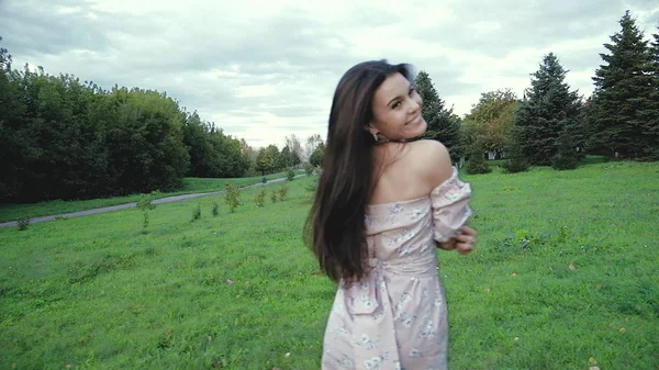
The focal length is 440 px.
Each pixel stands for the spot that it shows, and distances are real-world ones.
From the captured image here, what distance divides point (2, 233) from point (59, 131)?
1704cm

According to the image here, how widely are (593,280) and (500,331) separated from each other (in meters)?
1.96

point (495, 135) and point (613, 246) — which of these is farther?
point (495, 135)

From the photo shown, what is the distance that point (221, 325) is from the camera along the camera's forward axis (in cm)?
492

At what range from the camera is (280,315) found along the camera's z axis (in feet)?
17.1

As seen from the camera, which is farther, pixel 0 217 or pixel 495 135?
pixel 495 135

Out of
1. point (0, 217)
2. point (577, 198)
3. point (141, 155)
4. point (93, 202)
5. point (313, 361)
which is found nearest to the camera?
point (313, 361)

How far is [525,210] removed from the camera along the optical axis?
10961 mm

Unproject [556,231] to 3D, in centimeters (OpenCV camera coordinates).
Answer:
(420, 85, 821)

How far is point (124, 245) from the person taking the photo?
1000cm

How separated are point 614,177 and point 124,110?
1345 inches

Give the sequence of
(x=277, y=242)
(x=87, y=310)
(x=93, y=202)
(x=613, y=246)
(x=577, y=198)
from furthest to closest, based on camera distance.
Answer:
(x=93, y=202) > (x=577, y=198) > (x=277, y=242) > (x=613, y=246) > (x=87, y=310)

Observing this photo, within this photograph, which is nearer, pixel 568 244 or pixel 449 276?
pixel 449 276

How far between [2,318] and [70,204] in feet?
69.5

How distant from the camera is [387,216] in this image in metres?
1.56

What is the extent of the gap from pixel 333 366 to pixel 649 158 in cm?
3143

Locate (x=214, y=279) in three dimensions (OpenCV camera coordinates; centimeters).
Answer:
(-176, 145, 681)

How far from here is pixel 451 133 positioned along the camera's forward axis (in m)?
31.4

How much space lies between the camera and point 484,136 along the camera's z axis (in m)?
44.5

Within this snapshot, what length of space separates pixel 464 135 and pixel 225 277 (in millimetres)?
31004

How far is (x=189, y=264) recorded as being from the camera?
7805 mm

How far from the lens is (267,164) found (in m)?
77.6

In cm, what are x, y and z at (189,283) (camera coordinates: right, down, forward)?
(-209, 148, 663)
